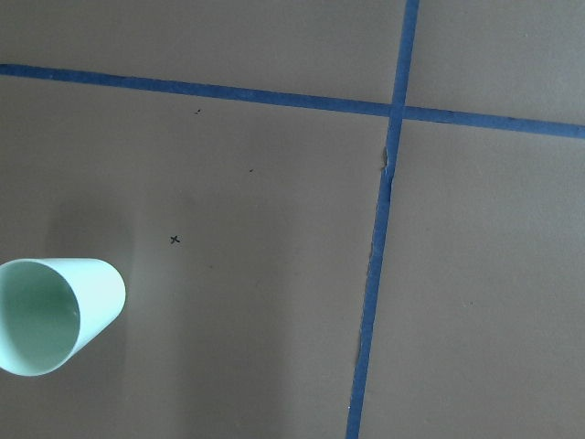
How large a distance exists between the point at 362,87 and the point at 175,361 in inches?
10.70

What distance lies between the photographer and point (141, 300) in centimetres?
35.3

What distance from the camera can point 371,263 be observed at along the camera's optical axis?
0.339m

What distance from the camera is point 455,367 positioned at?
0.337 metres

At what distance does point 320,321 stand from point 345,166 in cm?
12.7

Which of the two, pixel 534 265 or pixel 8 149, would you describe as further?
pixel 8 149

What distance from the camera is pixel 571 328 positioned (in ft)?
1.085

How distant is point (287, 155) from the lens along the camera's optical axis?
34.1 cm

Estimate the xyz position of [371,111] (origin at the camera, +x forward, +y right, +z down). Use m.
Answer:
(0.335, 0.062, -0.085)

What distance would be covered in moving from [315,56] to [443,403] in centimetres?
29.7

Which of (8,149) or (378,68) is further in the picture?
(8,149)

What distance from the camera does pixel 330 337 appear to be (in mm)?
344

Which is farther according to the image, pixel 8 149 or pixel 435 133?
pixel 8 149

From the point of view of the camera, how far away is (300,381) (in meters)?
0.346

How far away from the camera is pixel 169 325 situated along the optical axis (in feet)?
1.155

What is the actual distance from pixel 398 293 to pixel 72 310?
0.879 ft

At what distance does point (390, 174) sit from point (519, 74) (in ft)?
0.409

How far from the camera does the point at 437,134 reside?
333 millimetres

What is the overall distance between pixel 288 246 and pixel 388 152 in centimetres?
11.0

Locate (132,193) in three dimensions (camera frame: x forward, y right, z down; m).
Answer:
(0.350, -0.134, -0.020)

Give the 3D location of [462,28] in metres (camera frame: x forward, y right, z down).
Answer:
(0.329, 0.131, -0.147)
